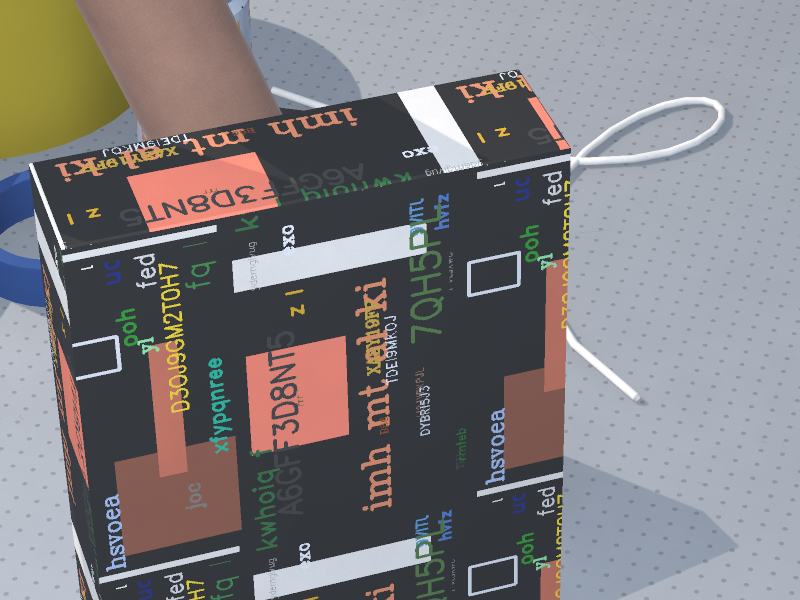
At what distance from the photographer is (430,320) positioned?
1.040 m

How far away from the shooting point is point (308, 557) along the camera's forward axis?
1091mm

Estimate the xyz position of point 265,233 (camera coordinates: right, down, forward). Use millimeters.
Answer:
(-48, -24, 992)

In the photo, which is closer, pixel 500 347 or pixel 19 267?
pixel 500 347

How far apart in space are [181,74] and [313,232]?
100 millimetres

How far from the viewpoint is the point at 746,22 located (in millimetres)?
1608

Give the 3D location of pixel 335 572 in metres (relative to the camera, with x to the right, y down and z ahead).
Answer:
(-0.026, 0.108, 1.101)

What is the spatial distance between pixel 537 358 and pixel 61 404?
0.184m

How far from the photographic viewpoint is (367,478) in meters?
1.077

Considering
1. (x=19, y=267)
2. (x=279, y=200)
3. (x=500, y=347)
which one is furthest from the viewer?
(x=19, y=267)

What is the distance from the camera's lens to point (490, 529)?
111.4cm

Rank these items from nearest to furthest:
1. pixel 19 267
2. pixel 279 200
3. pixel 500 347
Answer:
1. pixel 279 200
2. pixel 500 347
3. pixel 19 267

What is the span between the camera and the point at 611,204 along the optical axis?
146.7cm

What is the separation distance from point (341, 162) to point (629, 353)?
39.2cm

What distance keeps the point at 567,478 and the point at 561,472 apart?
0.187 meters

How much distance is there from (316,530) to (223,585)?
42mm

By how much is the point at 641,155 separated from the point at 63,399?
52.2 centimetres

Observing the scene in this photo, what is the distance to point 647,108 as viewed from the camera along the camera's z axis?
1531 mm

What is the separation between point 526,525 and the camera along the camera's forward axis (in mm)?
1119

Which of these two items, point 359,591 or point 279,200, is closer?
point 279,200

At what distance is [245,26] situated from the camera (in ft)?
4.791

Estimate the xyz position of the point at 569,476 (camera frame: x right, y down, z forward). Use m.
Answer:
(0.079, 0.082, 1.295)

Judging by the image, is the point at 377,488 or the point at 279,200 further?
the point at 377,488
